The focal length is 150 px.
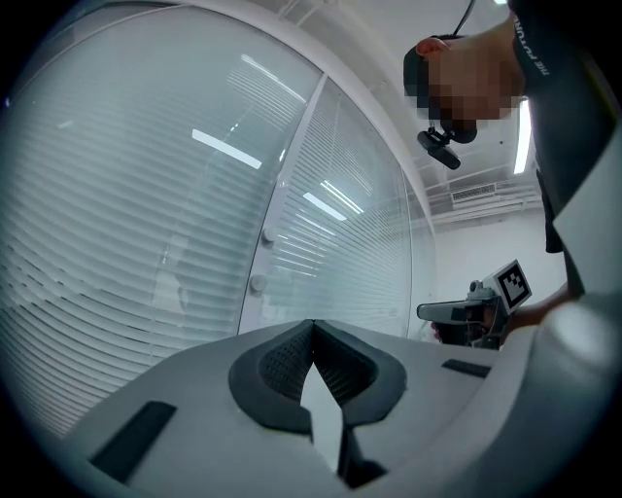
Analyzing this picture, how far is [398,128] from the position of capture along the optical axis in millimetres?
1839

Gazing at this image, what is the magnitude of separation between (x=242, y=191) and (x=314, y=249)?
0.231 m

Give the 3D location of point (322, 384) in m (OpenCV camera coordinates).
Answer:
(0.033, 0.418, 0.353)

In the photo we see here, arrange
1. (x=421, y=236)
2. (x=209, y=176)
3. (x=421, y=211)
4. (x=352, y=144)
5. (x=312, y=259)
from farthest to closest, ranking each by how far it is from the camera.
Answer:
(x=421, y=211) > (x=421, y=236) > (x=352, y=144) > (x=312, y=259) > (x=209, y=176)

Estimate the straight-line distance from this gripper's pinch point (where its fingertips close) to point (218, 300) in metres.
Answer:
0.219

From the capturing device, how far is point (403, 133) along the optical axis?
6.214 feet

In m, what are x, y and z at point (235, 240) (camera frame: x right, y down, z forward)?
(-0.147, -0.015, 0.267)

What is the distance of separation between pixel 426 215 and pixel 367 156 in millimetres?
2060

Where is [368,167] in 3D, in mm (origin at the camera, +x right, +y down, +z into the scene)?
(325, -456, 740)

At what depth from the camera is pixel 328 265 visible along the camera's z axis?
0.433 m

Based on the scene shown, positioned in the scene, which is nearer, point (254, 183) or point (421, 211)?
point (254, 183)

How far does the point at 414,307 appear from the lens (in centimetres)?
103.9

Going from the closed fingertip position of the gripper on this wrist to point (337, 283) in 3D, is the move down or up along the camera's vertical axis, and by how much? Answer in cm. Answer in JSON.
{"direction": "down", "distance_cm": 5.8}

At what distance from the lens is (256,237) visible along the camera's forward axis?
0.960ft

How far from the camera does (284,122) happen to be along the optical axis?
37.6cm

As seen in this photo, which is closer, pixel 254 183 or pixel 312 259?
pixel 254 183

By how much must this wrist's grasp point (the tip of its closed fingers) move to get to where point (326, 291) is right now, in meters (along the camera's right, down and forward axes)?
(0.035, 0.072, 0.304)

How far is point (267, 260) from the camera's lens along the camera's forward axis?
0.305 m

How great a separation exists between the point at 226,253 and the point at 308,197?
0.267m

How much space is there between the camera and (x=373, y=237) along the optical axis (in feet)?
2.121

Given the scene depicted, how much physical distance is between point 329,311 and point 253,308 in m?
0.234

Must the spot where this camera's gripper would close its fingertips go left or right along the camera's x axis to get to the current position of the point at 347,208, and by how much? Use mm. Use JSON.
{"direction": "right", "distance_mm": 128}

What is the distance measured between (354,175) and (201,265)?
654 mm

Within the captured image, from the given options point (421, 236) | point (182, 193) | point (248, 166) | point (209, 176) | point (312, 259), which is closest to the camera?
point (182, 193)

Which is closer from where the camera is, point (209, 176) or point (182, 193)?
point (182, 193)

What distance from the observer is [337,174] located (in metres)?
0.525

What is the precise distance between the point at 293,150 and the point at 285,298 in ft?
1.349
